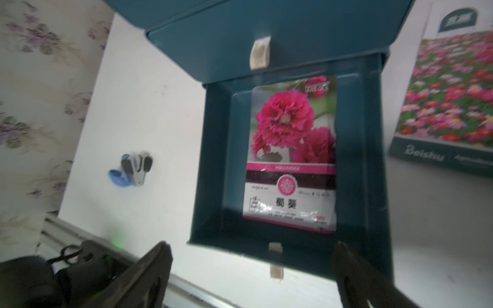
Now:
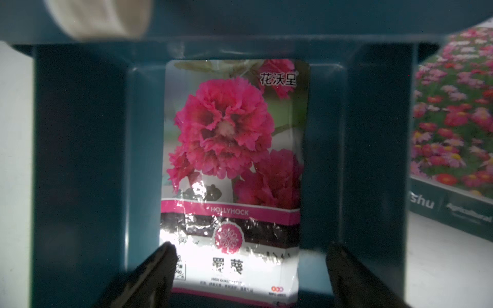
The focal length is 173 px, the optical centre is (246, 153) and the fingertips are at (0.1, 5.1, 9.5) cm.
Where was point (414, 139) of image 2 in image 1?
[421, 114]
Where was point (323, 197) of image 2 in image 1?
[351, 156]
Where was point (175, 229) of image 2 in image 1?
[254, 180]
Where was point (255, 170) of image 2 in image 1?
[303, 141]
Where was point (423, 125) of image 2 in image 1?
[428, 103]
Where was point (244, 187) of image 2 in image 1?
[296, 152]
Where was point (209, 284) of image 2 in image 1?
[274, 215]
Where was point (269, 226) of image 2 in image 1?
[313, 176]
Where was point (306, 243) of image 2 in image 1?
[341, 188]
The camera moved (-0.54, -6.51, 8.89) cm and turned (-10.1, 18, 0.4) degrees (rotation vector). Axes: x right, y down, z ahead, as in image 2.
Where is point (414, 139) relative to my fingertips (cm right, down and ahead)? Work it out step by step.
Match in image 1: (421, 114)
Lens distortion: small
With the camera's turn undone = (421, 114) rotated by (10.1, -18, -0.4) degrees = (340, 92)
Disparity in x = 340 - 414 = -74 px
Pixels from centre = 340 - 246 = 94 px
Depth = (focal length * move right - pixels from centre * move ahead) / disparity = (173 * (-0.54) - 94 * 8.89) / (-74) = (-93.42 - 835.66) / (-74) = -929.08 / (-74) = 12.6 cm
Right of the camera = (x - centre x) * depth / focal length = (414 - 246) * 12.6 / 173 = 12.2 cm
Down from the camera = (y - centre y) * depth / focal length = (139 - 153) * 12.6 / 173 = -1.0 cm
Offset = (right, down, depth) - fingertips = (12.2, -1.0, 12.6) - (0.1, 5.1, 9.5) = (12.1, -6.1, 3.1) cm
Would the fingertips close on that exact spot? no
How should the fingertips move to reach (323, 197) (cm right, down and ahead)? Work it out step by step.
Match in image 1: (351, 156)
Lens distortion: small
With the camera's turn undone = (351, 156) rotated by (10.1, -18, -0.4) degrees = (287, 126)
Disparity in y = 126 - 197 = -71 px
Pixels from centre = 126 - 153 = -27 px
Depth = (focal length * move down - pixels from centre * move ahead) / disparity = (173 * (-6.51) - (-27) * 8.89) / (-71) = (-1126.23 - (-240.03)) / (-71) = -886.2 / (-71) = 12.5 cm
Right of the camera ≈ 5.6 cm
Down from the camera ≈ 2.9 cm
Offset = (right, down, depth) - fingertips = (5.6, 2.9, 12.5) - (0.1, 5.1, 9.5) = (5.5, -2.2, 3.0) cm
Would the fingertips close on that exact spot? no
